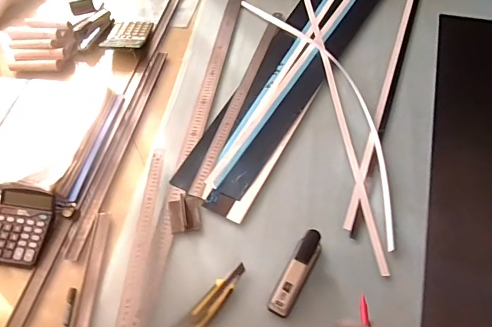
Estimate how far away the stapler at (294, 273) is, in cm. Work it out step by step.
Edge pixels: (318, 231), (275, 314)
Actual size ≈ 15.9 cm
Apparent size = sqrt((318 - 275)^2 + (314 - 231)^2) = 93 px
Focal length ≈ 380 px
Distance from the camera = focal length * actual size / apparent size = 380 * 15.9 / 93 = 65.0 cm
